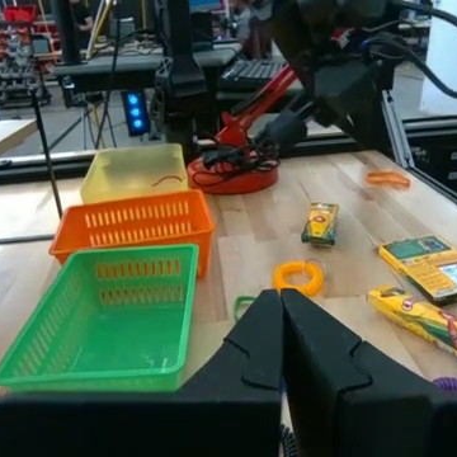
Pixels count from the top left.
<question>Suppose the green tray at (103, 337) gets nudged to the right in the picture; would it end up more centred? Answer in JSON.</question>
<answer>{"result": "yes"}</answer>
<question>To push the green tray at (103, 337) off the farther of the photo's left and right edges, which side of it do I poke, right or left? Answer in JSON.</question>
<answer>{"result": "left"}</answer>
